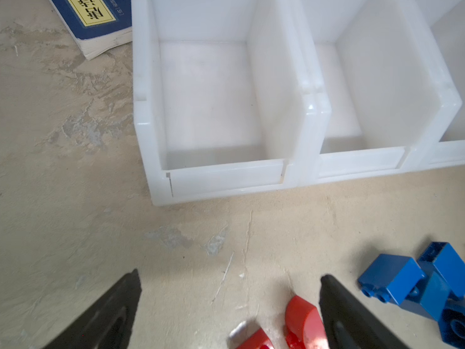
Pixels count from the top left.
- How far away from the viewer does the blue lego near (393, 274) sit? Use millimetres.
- About 179 mm.
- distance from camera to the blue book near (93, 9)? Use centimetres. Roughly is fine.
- It's 21 cm away.
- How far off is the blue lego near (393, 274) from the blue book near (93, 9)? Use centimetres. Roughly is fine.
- Straight line: 36 cm.
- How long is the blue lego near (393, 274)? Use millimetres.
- Probably 44 mm.
